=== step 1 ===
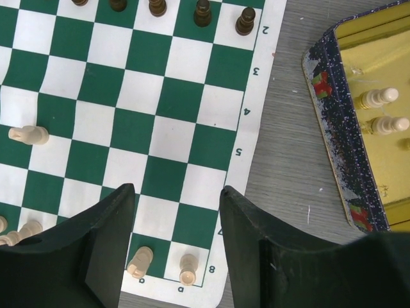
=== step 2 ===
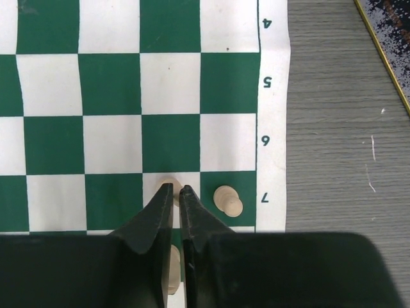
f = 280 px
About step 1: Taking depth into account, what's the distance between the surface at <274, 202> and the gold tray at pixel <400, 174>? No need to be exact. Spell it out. eleven centimetres
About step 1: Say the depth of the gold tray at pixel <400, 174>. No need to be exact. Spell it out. twenty-five centimetres
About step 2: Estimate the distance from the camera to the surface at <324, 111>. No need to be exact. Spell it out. nineteen centimetres
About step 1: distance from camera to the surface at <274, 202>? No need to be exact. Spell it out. twenty-six centimetres
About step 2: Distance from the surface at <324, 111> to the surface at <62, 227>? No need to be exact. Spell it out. nineteen centimetres
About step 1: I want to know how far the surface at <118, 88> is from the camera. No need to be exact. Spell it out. twenty-five centimetres
